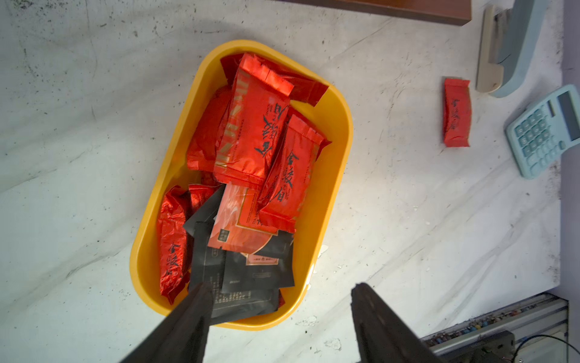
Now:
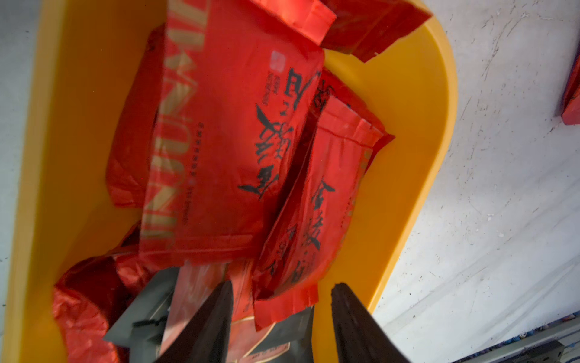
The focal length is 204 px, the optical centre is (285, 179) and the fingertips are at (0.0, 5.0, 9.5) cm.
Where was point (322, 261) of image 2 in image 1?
[294, 197]
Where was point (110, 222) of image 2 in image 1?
[186, 174]
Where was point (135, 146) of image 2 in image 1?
[208, 134]
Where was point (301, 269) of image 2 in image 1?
[282, 193]
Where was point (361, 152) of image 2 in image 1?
[312, 145]
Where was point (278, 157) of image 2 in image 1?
[271, 138]
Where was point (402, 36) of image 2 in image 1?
[322, 94]
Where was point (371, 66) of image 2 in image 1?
[316, 108]
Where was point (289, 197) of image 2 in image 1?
[276, 158]
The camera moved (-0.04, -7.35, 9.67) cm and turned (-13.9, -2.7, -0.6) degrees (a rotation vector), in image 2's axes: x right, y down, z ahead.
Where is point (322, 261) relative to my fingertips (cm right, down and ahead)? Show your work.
Match in image 1: (294, 197)
Lens distortion: small
Corrected for the turn = (294, 197) rotated by (13.9, 2.7, 0.6) degrees = (304, 147)
Parallax in y = 147 − 261 = -114 px
Pixels from centre = 147 − 179 = -32 px
Depth = (focal length × move down − pixels from centre × move ahead) ÷ parallax = (204 × (-7.35) − (-32) × 9.67) ÷ (-114) = (-1499.4 − (-309.44)) ÷ (-114) = -1189.96 ÷ (-114) = 10.4 cm
Right of the camera ≈ 1.9 cm
Down from the camera ≈ 4.0 cm
From the fingertips = (right, down, depth) − fingertips = (1.9, 4.0, 10.4) − (0.0, 5.0, 9.5) = (1.9, -1.0, 0.9) cm
Would the fingertips close on that exact spot? maybe
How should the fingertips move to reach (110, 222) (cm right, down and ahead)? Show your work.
Match in image 1: (186, 174)
Lens distortion: small
Corrected for the turn = (186, 174) rotated by (13.9, 2.7, 0.6) degrees = (195, 123)
Parallax in y = 123 − 222 = -99 px
Pixels from centre = 123 − 179 = -56 px
Depth = (focal length × move down − pixels from centre × move ahead) ÷ parallax = (204 × (-7.35) − (-56) × 9.67) ÷ (-99) = (-1499.4 − (-541.52)) ÷ (-99) = -957.88 ÷ (-99) = 9.7 cm
Right of the camera = (x − centre x) × depth ÷ focal length = (110 − 285) × 9.7 ÷ 204 = -8.3 cm
Down from the camera = (y − centre y) × depth ÷ focal length = (222 − 179) × 9.7 ÷ 204 = 2.0 cm
From the fingertips = (right, down, depth) − fingertips = (-8.3, 2.0, 9.7) − (0.0, 5.0, 9.5) = (-8.3, -3.0, 0.2) cm
Would the fingertips close on that exact spot? no
